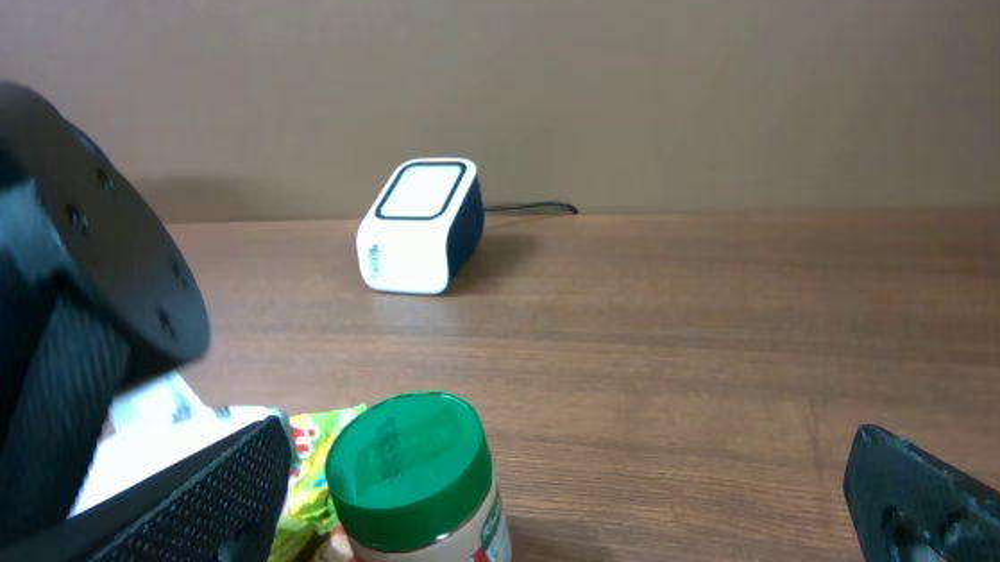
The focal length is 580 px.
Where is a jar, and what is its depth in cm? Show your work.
Position in the image: (412, 480)
Edges: (335, 505), (492, 469)
Size in pixels = sqrt((492 - 335)^2 + (505 - 469)^2) = 161 px
Physical size: about 6.0 cm
Distance = focal length * physical size / size in pixels = 580 * 6.0 / 161 = 21.6 cm
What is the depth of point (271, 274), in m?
0.594
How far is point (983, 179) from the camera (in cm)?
56.2
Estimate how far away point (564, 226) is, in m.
0.629
